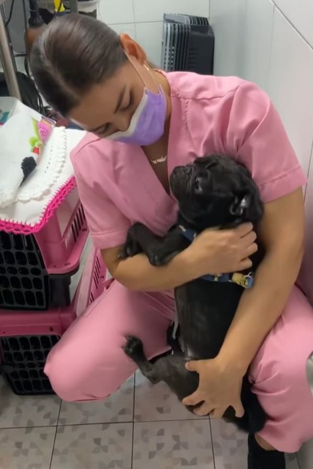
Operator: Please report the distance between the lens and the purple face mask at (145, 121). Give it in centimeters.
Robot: 138.3cm
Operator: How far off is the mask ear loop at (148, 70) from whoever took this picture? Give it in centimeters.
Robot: 140.0cm
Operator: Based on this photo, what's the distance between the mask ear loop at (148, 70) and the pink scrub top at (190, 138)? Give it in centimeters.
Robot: 15.8cm
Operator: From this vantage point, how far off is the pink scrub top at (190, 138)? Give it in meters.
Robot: 1.469m
